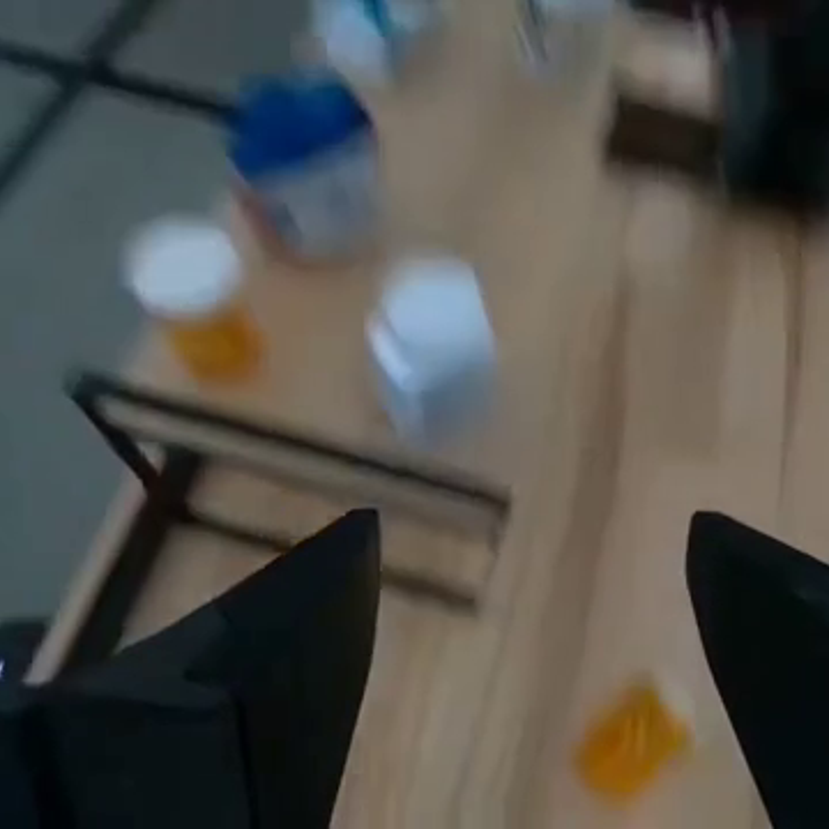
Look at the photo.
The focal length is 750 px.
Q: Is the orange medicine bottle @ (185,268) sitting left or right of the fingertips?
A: left
